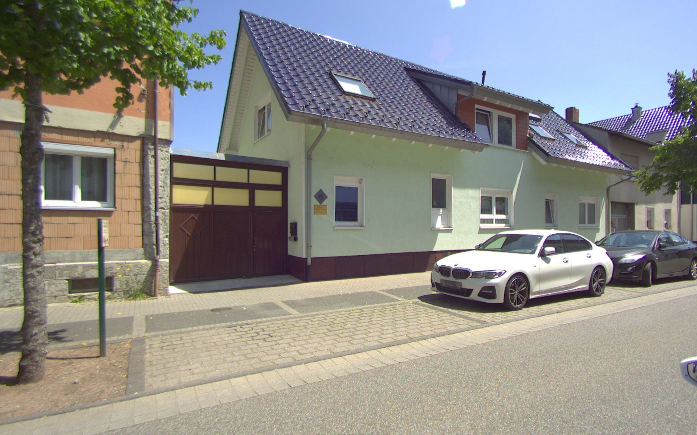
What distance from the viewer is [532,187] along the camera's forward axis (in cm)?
1488

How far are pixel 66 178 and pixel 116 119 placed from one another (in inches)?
58.6

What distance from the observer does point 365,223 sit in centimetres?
1050

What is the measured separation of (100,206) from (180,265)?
7.43 ft

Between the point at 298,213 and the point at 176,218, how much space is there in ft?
9.73

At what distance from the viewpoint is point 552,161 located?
14.6 meters

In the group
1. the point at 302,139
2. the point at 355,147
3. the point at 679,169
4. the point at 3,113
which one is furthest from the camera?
the point at 679,169

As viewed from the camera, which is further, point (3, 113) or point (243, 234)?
point (243, 234)

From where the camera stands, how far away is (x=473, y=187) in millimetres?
12978

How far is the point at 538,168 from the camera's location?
15.1 m

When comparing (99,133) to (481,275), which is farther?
(99,133)

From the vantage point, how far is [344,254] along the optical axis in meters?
10.1

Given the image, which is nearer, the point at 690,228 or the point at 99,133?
the point at 99,133

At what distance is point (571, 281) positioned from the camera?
25.1 ft

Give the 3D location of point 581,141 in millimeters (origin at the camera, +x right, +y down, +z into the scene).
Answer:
(11247, -3694, 17422)

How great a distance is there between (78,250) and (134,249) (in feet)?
3.07

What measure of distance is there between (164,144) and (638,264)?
1200 centimetres

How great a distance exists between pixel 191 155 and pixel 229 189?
4.01 feet

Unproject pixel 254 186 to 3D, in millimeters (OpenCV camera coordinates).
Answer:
(-2650, -896, 9815)

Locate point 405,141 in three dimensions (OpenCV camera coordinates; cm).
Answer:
(171, -239, 1130)

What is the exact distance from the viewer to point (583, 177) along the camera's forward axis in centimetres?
1711

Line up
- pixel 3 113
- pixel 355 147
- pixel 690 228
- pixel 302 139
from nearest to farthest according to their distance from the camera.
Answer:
pixel 3 113
pixel 302 139
pixel 355 147
pixel 690 228

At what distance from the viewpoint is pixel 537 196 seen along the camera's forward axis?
49.3ft
